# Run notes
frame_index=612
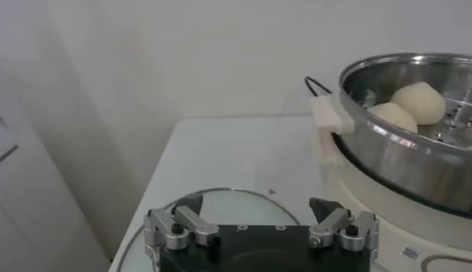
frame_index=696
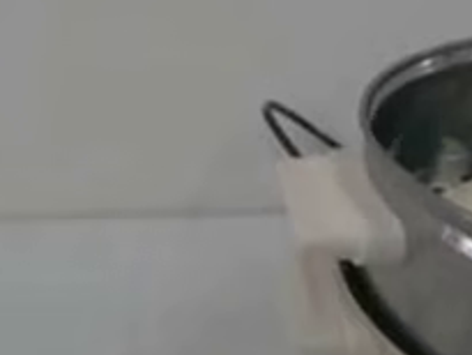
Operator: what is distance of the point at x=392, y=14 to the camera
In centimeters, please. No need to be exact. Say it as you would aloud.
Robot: sixty-seven centimetres
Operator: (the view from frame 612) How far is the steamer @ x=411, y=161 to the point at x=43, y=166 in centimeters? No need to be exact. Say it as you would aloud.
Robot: seventy-four centimetres
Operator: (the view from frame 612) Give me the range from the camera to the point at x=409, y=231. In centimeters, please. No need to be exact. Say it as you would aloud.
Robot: thirty centimetres
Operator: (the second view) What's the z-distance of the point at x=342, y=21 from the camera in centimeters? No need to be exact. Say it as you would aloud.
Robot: sixty-six centimetres
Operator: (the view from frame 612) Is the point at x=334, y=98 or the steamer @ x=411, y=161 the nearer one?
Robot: the steamer @ x=411, y=161
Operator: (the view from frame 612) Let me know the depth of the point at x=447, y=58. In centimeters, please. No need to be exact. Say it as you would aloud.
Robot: forty centimetres
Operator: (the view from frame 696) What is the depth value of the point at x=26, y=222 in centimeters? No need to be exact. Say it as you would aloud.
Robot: sixty-nine centimetres
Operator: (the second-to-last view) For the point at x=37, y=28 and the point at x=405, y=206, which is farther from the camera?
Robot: the point at x=37, y=28
